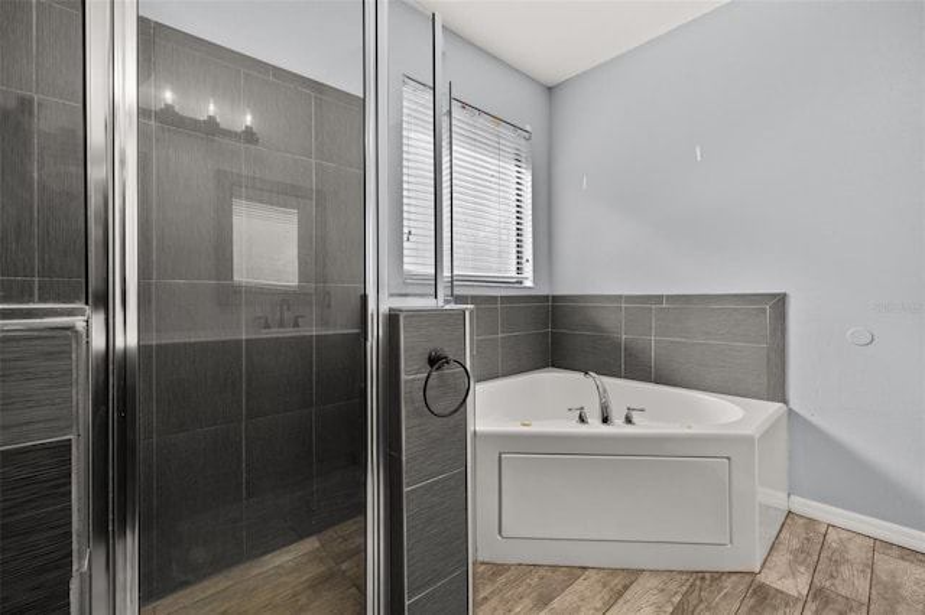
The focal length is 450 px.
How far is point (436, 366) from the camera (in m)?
1.31
